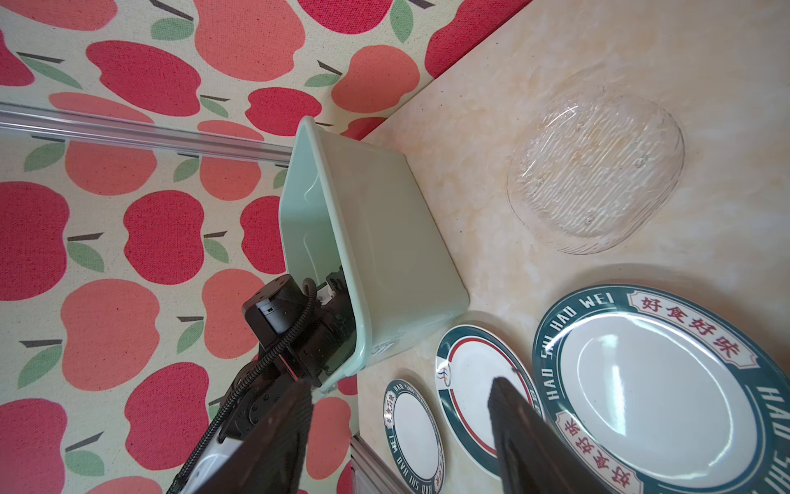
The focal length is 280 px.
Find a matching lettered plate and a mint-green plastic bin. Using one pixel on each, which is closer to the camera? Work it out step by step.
Matching lettered plate: pixel (665, 397), depth ≈ 23.2 cm
Mint-green plastic bin: pixel (355, 215), depth ≈ 36.6 cm
Comparison: 23.2 < 36.6
Closer: matching lettered plate
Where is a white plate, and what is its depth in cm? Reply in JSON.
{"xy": [410, 424], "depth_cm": 52.6}
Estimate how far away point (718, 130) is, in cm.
20.9
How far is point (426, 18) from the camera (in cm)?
36.9
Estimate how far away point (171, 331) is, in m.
0.570
